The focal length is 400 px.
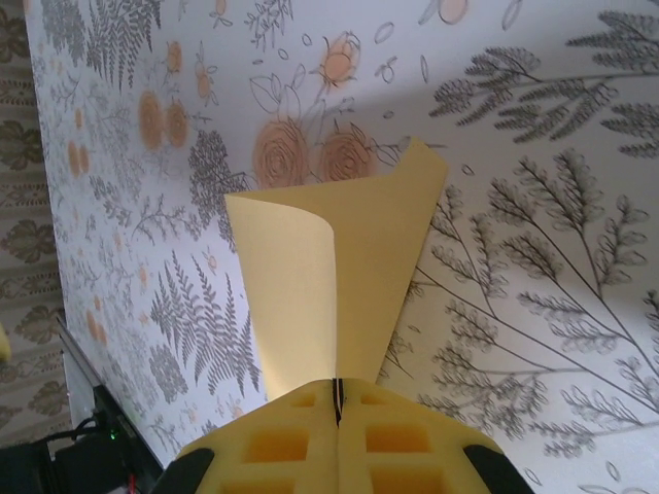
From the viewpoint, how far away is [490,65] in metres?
0.12

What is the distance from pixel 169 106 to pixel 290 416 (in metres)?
0.24

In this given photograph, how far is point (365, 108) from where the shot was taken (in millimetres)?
148

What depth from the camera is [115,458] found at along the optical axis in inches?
16.71

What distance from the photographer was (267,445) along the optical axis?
7.1 centimetres

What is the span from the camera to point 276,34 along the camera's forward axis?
0.18 m

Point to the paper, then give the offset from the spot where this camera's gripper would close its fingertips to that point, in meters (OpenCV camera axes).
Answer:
[340, 268], offset (0.001, -0.029, 0.025)

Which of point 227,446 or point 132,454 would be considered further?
point 132,454

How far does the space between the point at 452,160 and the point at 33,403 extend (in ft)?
2.67

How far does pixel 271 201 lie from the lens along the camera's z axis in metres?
0.12

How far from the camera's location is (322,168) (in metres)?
0.17

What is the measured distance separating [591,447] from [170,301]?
10.94 inches

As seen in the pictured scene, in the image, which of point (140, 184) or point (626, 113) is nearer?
point (626, 113)

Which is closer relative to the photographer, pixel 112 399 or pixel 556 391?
pixel 556 391

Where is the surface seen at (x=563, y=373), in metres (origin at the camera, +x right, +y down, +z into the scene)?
(0.066, 0.036, 0.114)

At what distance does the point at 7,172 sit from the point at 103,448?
40.9 centimetres

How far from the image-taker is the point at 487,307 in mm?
127

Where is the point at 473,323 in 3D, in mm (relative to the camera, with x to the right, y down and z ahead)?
(46, 25, 132)
